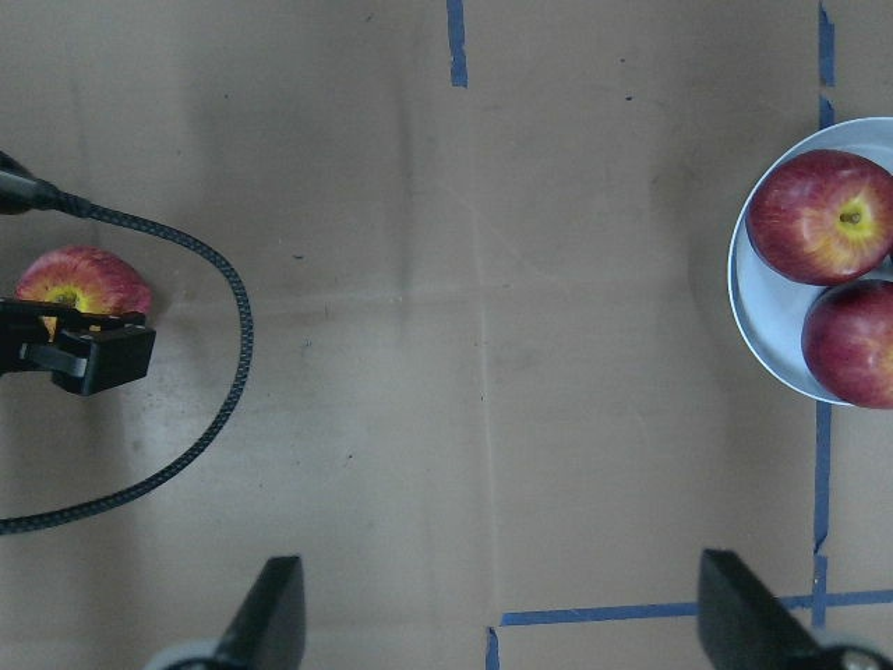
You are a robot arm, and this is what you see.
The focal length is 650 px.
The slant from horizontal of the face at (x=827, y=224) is 9 degrees.
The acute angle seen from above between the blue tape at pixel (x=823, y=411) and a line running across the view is 85 degrees.
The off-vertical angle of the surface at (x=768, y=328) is 85 degrees.
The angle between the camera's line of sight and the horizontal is 82 degrees.
